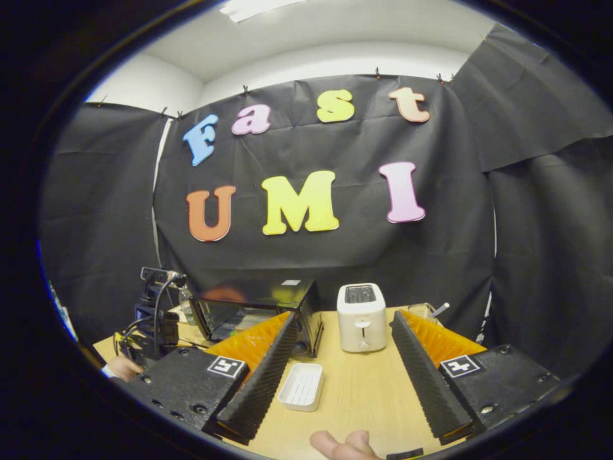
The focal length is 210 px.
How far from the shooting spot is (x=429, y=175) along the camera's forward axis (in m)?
0.738

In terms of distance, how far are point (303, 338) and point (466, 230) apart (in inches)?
31.58

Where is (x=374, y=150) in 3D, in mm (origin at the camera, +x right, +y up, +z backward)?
(295, 413, -825)

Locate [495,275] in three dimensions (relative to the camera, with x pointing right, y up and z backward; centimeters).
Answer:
(82.4, -23.1, -59.3)

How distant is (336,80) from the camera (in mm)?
889

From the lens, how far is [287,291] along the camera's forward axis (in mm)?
533

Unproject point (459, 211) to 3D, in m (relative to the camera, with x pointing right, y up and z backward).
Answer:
(0.653, 0.096, -0.700)

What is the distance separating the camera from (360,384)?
0.303 m

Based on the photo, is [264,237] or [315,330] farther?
[264,237]

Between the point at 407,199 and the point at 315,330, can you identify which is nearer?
the point at 315,330

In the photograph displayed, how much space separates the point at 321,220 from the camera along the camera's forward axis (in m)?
0.881

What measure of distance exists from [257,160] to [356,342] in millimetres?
973

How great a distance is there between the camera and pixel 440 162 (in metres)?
0.727

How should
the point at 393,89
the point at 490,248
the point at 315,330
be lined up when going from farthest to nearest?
the point at 393,89 > the point at 490,248 > the point at 315,330

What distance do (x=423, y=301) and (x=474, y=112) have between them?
1.090 m

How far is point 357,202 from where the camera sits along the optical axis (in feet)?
2.755

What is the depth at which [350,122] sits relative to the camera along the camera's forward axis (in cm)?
86.1

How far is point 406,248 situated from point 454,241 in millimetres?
226

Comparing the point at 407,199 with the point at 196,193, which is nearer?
the point at 407,199

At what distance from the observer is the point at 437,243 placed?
73.2 centimetres

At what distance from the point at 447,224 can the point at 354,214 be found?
41.6 centimetres

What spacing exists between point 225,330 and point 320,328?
298 mm

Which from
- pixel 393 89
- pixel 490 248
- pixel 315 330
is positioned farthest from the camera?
pixel 393 89
